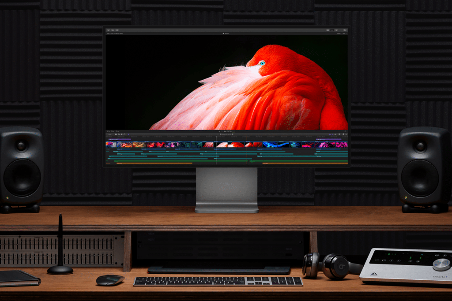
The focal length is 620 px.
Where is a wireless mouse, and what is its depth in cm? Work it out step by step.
Location: (109, 280)
Endpoints: (96, 281), (124, 278)
Size in pixels = √((124 − 96)² + (281 − 278)²) = 28 px
True size ≈ 6.9 cm
Distance from the camera = focal length × true size ÷ size in pixels = 620 × 6.9 ÷ 28 = 152.8 cm
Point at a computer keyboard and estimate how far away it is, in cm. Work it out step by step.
Location: (217, 281)
Endpoints: (133, 283), (301, 281)
Size in pixels = √((301 − 133)² + (283 − 281)²) = 168 px
True size ≈ 41.2 cm
Distance from the camera = focal length × true size ÷ size in pixels = 620 × 41.2 ÷ 168 = 152.0 cm
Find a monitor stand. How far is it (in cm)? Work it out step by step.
Location: (226, 190)
Endpoints: (196, 190), (257, 190)
Size in pixels = 257 − 196 = 61 px
True size ≈ 18.2 cm
Distance from the camera = focal length × true size ÷ size in pixels = 620 × 18.2 ÷ 61 = 185.0 cm
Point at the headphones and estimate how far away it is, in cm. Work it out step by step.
Location: (329, 266)
Endpoints: (303, 264), (362, 269)
Size in pixels = √((362 − 303)² + (269 − 264)²) = 59 px
True size ≈ 14.9 cm
Distance from the camera = focal length × true size ÷ size in pixels = 620 × 14.9 ÷ 59 = 156.6 cm
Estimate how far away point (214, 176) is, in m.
1.848
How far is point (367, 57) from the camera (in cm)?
224.1
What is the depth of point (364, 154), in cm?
226.4
